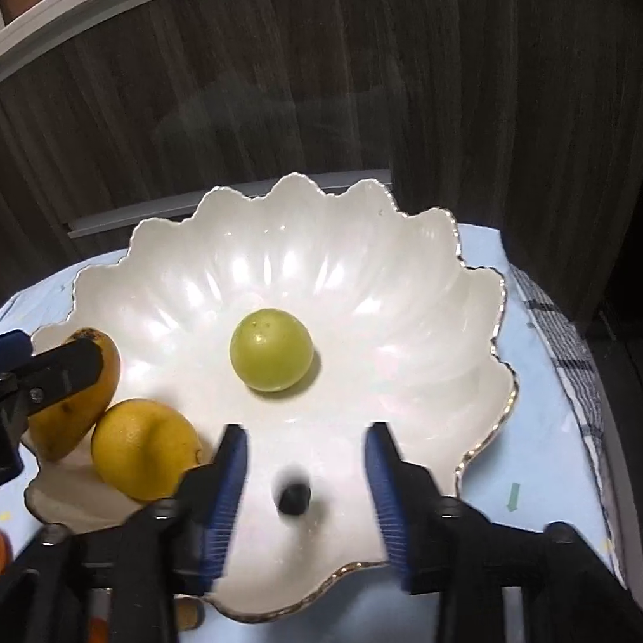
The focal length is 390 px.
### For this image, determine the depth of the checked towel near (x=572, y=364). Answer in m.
Roughly 0.213 meters.

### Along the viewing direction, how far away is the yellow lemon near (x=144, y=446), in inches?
6.7 inches from the camera.

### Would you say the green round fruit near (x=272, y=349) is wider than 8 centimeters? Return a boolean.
false

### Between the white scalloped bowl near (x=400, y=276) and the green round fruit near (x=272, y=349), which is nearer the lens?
The green round fruit is closer.

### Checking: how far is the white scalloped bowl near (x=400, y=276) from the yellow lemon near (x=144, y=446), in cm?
About 17.9 centimeters, straight-line.

